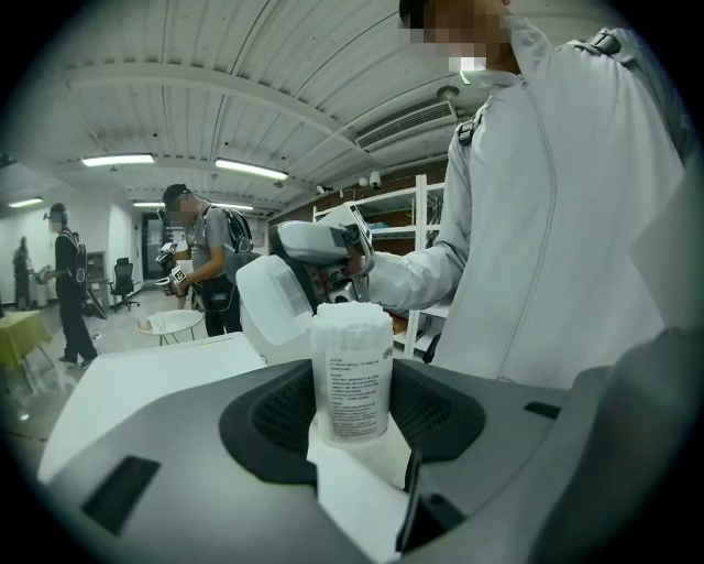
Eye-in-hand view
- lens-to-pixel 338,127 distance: 1.9 meters
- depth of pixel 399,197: 2.0 meters
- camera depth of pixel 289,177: 3.7 meters
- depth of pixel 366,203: 2.3 meters
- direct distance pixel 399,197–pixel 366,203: 0.5 meters
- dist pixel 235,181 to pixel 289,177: 1.4 meters
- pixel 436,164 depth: 2.1 meters
